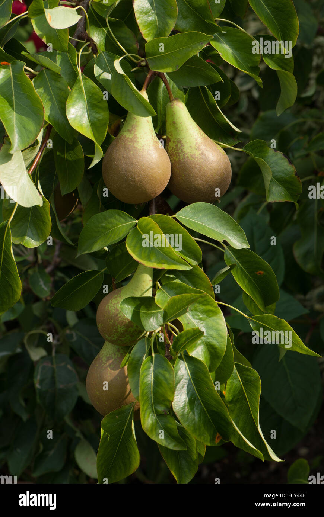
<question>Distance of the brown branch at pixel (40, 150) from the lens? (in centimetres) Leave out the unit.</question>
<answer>71.4</answer>
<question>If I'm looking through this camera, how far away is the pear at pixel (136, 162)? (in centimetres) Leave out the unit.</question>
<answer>68.4</answer>
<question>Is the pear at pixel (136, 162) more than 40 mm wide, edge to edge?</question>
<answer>yes</answer>
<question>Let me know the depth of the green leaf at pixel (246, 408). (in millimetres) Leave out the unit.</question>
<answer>704</answer>
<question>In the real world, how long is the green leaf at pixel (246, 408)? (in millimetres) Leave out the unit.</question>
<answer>95</answer>
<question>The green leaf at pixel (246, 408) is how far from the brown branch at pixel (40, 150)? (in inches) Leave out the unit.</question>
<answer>12.6</answer>
